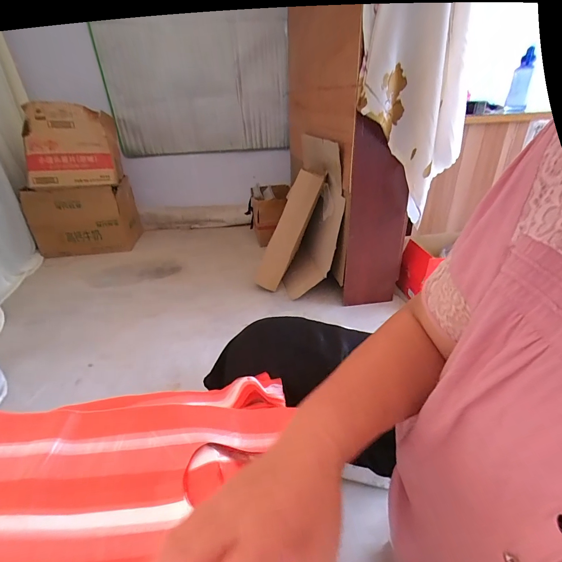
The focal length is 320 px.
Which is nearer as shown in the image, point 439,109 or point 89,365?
point 439,109

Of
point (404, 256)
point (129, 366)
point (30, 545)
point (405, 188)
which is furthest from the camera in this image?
point (404, 256)

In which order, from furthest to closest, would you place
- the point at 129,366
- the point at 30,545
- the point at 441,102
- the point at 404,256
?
1. the point at 404,256
2. the point at 129,366
3. the point at 441,102
4. the point at 30,545

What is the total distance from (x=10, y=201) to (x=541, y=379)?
2529 mm

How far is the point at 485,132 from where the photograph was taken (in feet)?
4.288

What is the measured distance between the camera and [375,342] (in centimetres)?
37.6

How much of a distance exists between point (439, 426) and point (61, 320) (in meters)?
1.686

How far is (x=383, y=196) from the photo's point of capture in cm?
131.7

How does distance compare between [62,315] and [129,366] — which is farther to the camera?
[62,315]

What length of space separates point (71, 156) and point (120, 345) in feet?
4.130

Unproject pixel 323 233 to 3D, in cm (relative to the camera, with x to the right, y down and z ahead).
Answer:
(19.0, -21.2, 145.4)

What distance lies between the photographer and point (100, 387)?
1.137 m

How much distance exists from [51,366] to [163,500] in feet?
3.771

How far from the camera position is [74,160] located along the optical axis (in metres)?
1.855

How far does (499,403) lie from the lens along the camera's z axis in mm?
233

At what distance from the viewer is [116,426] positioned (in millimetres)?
379

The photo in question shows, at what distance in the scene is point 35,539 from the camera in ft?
0.943

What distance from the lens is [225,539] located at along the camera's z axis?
0.198 meters

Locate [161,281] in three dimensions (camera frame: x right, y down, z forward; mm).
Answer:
(-652, 1, 1762)

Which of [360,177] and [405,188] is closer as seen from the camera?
[360,177]

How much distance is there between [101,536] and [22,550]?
6.4 centimetres

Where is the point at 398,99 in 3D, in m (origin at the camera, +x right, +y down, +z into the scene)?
(0.395, -0.610, 1.084)

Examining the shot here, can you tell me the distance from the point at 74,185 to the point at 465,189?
2.124m
